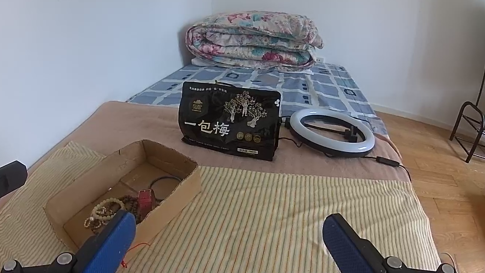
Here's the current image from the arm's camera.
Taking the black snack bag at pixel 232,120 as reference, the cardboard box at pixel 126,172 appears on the left side in the photo.
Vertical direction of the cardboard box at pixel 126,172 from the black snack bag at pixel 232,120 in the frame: down
